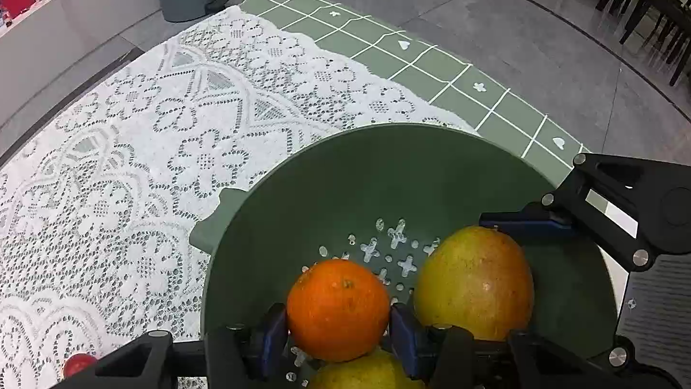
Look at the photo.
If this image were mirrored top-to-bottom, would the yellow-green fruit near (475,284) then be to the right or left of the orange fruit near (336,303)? Right.
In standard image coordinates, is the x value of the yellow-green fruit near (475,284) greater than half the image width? Yes.
